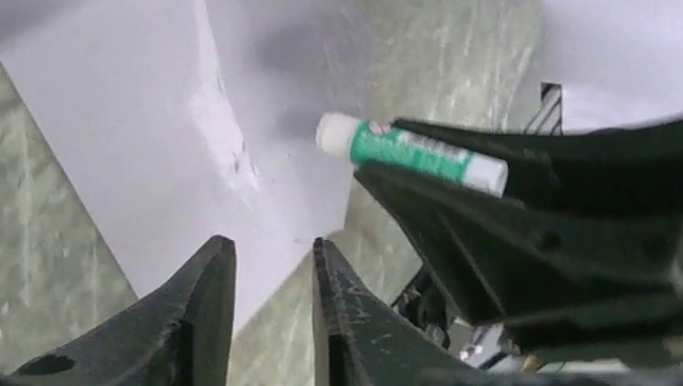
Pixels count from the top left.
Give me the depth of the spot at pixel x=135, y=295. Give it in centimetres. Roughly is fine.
27
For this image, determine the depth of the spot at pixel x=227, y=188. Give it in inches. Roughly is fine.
12
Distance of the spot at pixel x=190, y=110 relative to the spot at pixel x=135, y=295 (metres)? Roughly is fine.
0.08
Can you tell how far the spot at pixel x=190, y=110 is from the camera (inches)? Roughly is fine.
11
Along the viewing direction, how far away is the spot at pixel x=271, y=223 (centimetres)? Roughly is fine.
33
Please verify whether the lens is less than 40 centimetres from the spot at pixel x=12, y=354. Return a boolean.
true
